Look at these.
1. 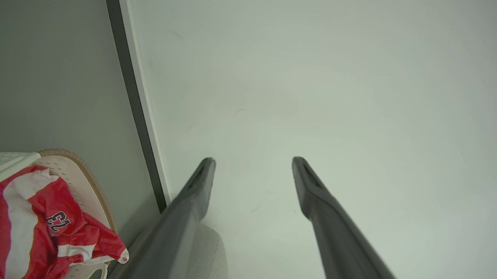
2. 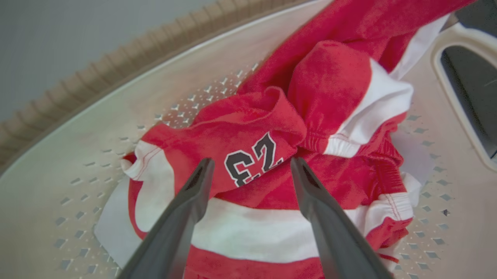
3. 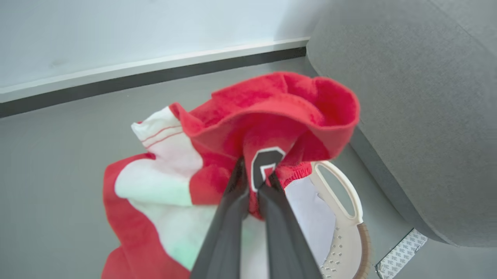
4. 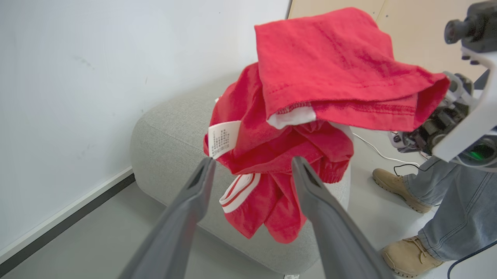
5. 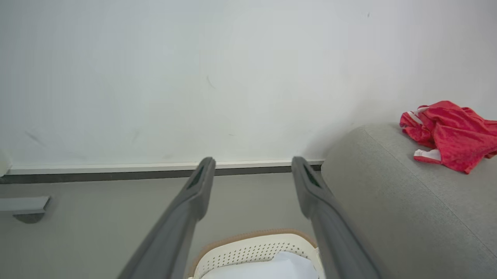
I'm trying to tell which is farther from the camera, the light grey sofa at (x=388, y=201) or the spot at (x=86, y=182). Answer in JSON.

{"result": "spot at (x=86, y=182)"}

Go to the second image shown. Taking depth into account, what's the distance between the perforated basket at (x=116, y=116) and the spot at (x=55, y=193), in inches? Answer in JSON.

{"result_in": 2.4}

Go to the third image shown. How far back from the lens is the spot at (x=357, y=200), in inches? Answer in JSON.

{"result_in": 10.4}

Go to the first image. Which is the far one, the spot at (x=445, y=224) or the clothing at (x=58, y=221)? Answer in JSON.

{"result": "spot at (x=445, y=224)"}

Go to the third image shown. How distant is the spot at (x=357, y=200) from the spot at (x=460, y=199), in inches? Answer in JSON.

{"result_in": 7.2}

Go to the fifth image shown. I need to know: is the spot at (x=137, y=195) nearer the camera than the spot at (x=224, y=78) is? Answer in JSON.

{"result": false}

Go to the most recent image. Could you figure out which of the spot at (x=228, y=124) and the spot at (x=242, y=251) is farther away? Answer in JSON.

{"result": "spot at (x=228, y=124)"}

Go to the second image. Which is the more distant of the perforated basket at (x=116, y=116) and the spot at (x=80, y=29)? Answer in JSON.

{"result": "spot at (x=80, y=29)"}

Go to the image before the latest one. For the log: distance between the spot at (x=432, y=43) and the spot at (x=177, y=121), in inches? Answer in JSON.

{"result_in": 47.5}

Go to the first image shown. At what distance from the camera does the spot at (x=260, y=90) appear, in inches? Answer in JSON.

{"result_in": 22.1}

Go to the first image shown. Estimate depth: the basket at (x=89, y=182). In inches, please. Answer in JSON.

{"result_in": 14.0}

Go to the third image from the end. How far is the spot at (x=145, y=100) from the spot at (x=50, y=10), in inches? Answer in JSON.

{"result_in": 8.8}

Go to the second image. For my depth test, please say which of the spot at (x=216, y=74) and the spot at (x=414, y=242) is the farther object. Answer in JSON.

{"result": "spot at (x=414, y=242)"}

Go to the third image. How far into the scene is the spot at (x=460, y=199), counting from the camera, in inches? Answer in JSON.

{"result_in": 11.2}

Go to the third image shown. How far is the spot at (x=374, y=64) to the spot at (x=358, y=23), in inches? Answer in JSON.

{"result_in": 3.4}

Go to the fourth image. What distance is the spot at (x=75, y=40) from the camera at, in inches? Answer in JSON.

{"result_in": 14.8}

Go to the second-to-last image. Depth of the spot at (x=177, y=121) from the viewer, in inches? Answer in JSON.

{"result_in": 18.9}

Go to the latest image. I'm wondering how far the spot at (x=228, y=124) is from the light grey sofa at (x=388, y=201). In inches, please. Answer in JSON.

{"result_in": 19.1}

